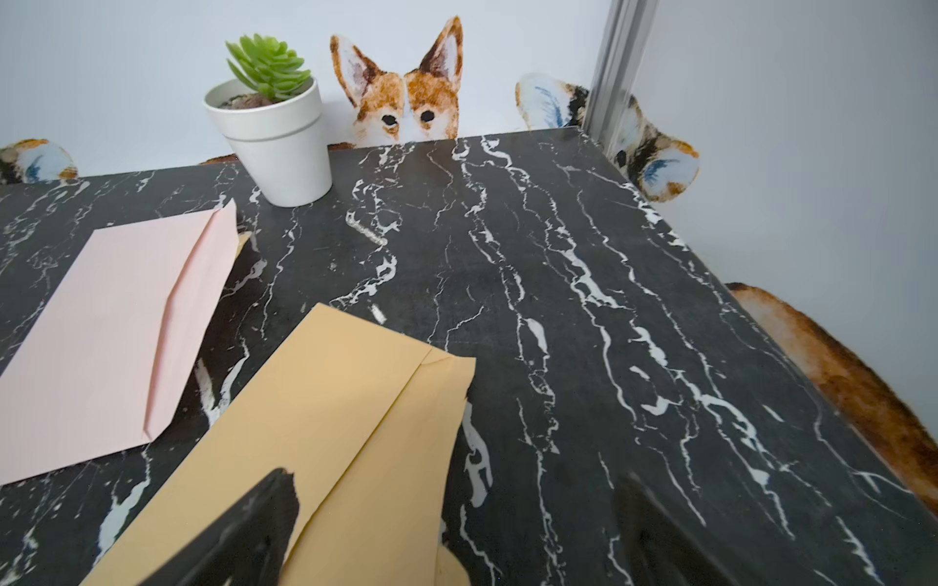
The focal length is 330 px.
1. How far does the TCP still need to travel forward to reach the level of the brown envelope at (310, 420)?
74 mm
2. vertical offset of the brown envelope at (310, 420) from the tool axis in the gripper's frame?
down 54 mm
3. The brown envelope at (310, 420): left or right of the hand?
left
